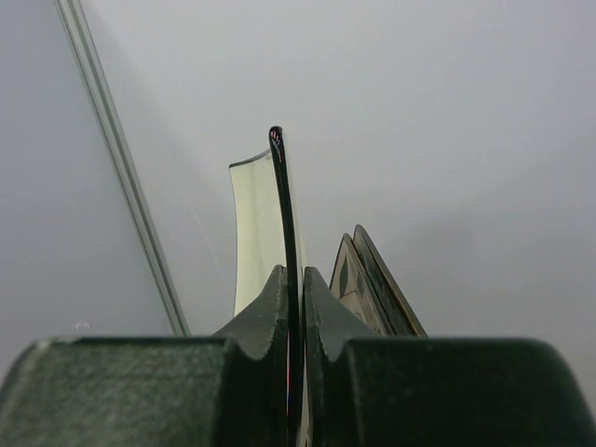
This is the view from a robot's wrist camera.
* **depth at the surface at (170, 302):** 881 mm.
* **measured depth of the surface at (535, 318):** 391 mm.
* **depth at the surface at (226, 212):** 630 mm.
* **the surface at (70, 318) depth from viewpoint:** 720 mm.
